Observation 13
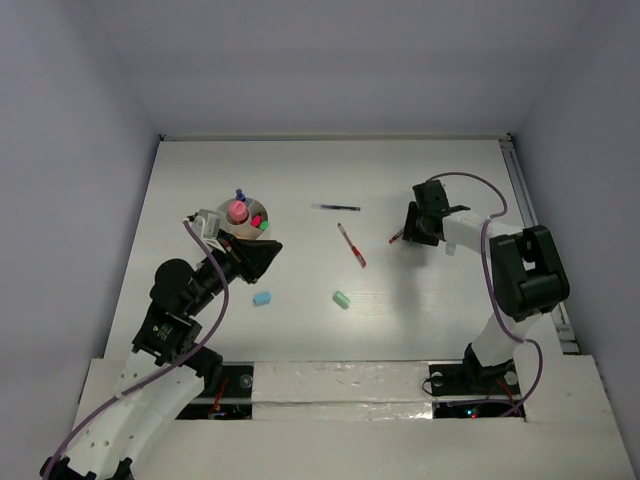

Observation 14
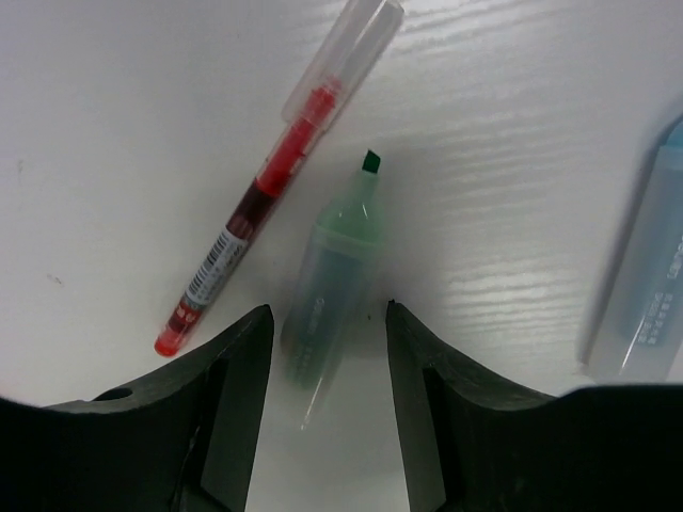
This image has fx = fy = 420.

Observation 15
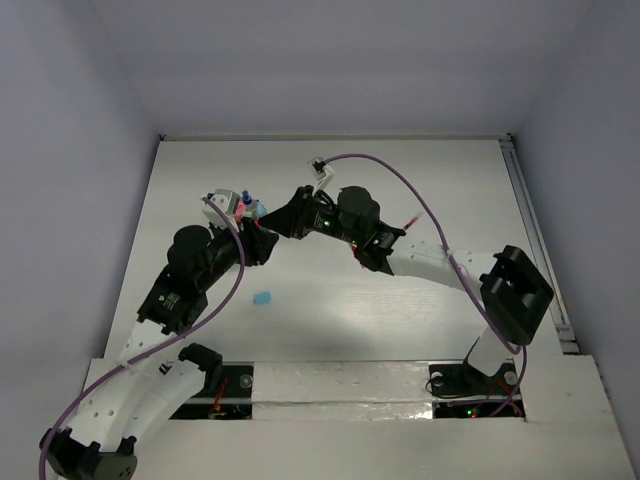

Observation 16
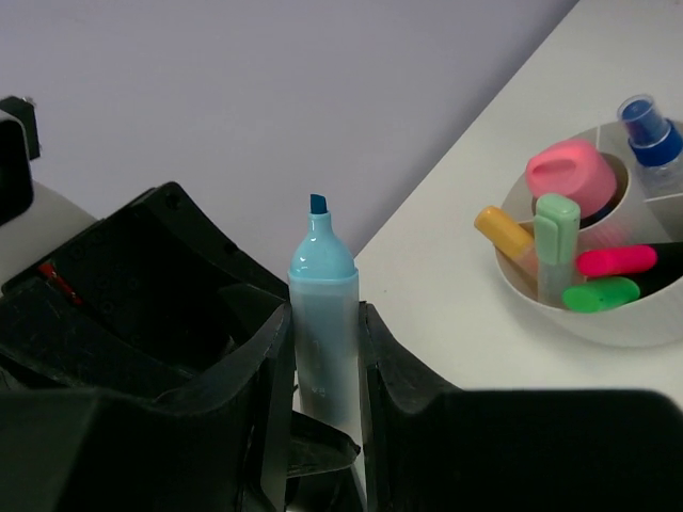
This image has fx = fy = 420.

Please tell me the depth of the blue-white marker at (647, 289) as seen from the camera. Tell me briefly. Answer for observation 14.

Roughly 12.9 centimetres.

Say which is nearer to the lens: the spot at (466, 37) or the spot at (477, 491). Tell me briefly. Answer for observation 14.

The spot at (477, 491) is closer to the camera.

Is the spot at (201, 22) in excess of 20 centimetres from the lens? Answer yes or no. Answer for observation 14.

No.

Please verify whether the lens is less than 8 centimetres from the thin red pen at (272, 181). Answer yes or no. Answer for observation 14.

No.

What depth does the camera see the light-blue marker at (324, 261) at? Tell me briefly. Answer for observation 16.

It's roughly 13.3 centimetres from the lens.

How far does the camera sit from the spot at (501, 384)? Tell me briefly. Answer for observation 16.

Its depth is about 37.2 centimetres.

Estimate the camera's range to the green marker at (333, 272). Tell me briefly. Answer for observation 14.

Roughly 14.2 centimetres.

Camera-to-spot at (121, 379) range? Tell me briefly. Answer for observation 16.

13.5 centimetres, roughly.

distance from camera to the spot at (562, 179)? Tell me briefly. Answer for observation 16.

23.7 centimetres, roughly.

